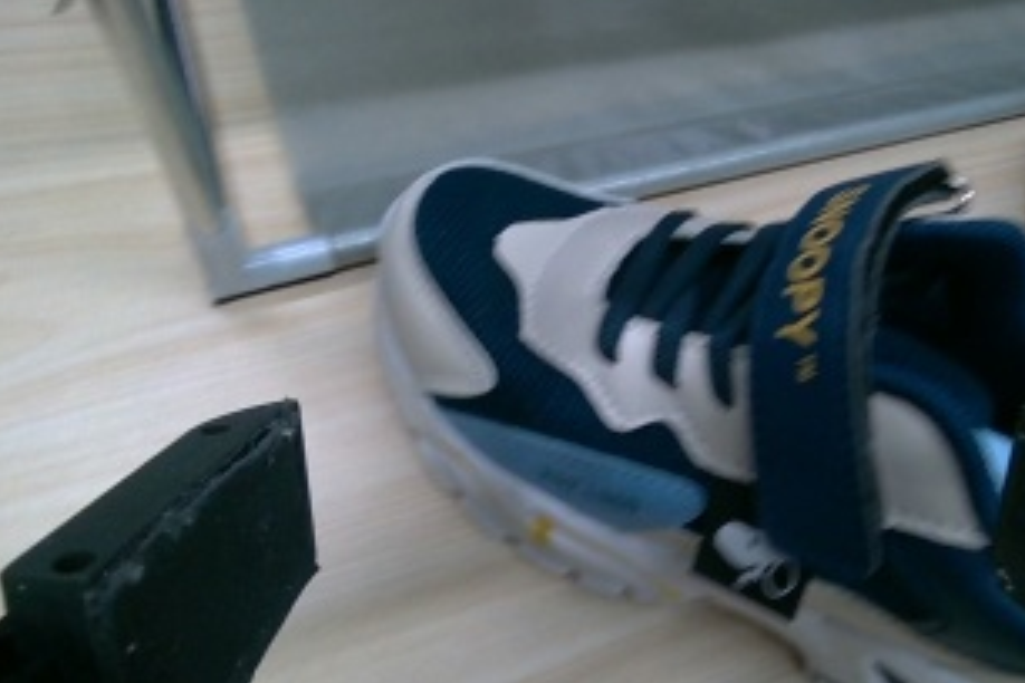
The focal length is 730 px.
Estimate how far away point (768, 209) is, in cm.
26.0
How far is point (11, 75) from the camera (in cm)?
24.1
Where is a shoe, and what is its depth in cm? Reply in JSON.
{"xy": [711, 400], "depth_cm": 14.2}
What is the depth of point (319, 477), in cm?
19.2
